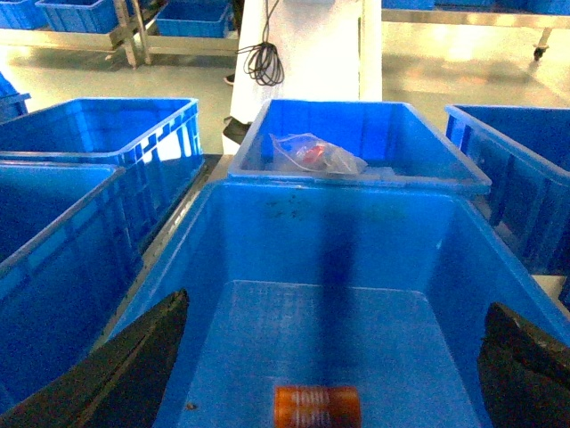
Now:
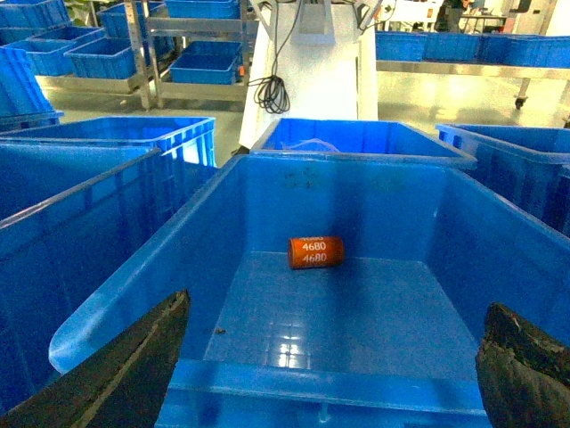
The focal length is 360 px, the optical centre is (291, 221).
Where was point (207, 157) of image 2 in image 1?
[190, 146]
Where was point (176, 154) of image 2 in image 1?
[151, 156]
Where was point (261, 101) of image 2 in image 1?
[251, 71]
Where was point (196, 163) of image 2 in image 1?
[177, 157]
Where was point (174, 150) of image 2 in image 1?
[147, 154]
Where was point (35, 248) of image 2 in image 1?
out of view
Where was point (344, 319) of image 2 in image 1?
[330, 380]
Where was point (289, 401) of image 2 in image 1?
out of view
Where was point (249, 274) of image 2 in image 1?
[229, 314]
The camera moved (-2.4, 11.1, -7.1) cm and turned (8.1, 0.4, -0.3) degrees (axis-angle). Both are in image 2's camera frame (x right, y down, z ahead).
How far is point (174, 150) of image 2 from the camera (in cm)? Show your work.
Match in image 1: (147, 154)
Lens distortion: small
With the camera's turn undone = (147, 154) rotated by (-8.1, -0.4, 0.3) degrees = (147, 205)
Shift in y = 205 - 150 = 55 px
Pixels from centre = 205 - 221 = -16 px
Depth = (focal length * move down - pixels from centre * move ahead) / shift = (360 * 11.1 - (-16) * (-7.1)) / 55 = (3996 - 113.6) / 55 = 3882.4 / 55 = 70.6 cm
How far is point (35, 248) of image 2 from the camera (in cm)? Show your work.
Match in image 1: out of view, so can't triangulate
Depth by eye ~ 30.6 cm
